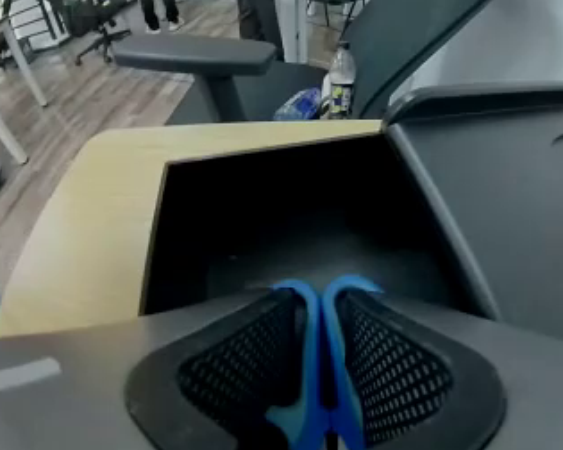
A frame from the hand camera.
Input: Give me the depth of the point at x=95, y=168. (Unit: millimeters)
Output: 191 millimeters
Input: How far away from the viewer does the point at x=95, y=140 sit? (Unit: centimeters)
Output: 20.9 centimeters
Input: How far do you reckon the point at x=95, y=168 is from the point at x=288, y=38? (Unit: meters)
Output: 1.161 meters
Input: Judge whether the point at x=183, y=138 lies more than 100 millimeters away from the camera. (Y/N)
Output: Y
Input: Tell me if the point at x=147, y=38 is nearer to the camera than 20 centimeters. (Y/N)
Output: N
